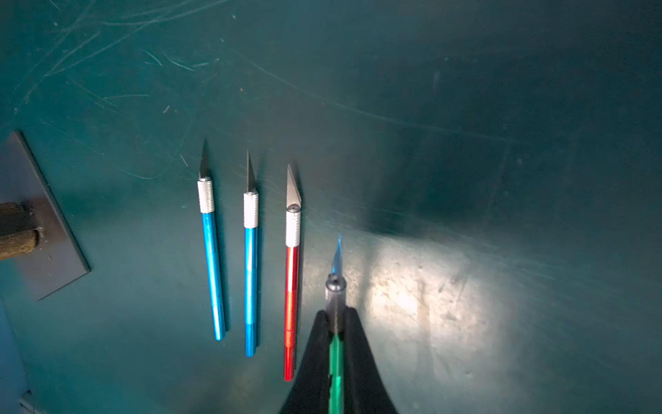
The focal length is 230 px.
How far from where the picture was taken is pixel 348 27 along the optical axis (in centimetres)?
10.7

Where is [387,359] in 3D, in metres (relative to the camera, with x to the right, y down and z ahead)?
(0.033, 0.090, 0.136)

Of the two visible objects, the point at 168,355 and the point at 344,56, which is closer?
the point at 344,56

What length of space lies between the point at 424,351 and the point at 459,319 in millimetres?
27

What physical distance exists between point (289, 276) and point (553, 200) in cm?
13.2

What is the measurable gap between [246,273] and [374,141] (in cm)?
11.1

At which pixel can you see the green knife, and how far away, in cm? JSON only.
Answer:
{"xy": [337, 370], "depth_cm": 8.0}

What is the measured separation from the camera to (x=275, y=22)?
0.117 metres

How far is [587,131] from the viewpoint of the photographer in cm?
8.7

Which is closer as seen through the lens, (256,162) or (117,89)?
(256,162)

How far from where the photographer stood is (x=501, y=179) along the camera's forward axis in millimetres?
99

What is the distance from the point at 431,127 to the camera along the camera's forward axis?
104 millimetres

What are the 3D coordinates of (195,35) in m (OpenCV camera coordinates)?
(-0.079, -0.086, 0.134)

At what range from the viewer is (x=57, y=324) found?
0.278 meters

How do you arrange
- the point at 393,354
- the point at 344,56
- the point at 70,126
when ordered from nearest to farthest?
the point at 344,56
the point at 393,354
the point at 70,126

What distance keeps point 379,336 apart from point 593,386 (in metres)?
0.094

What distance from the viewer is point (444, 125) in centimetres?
10.2

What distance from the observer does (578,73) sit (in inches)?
3.34
